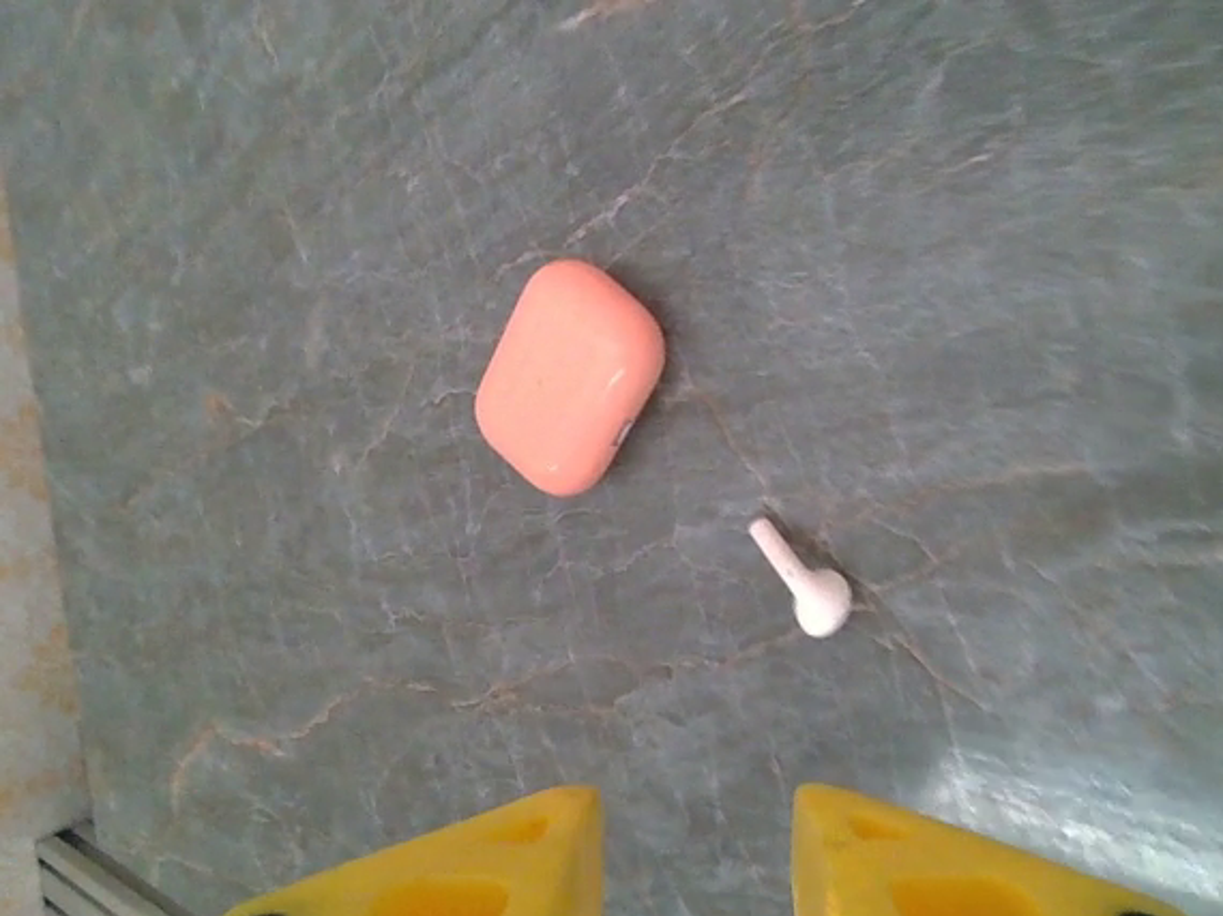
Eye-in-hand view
Compared to the closed coral case at column 569, row 376, which way vertically is the loose white earbud at column 801, row 580 in the image, down or up? -> down
So the gripper opens to 2 centimeters. Is the closed coral case at column 569, row 376 narrow enough for it? True or false? -> false
which way does the loose white earbud at column 801, row 580 need to move to get to the closed coral case at column 569, row 376? left or right? -> left
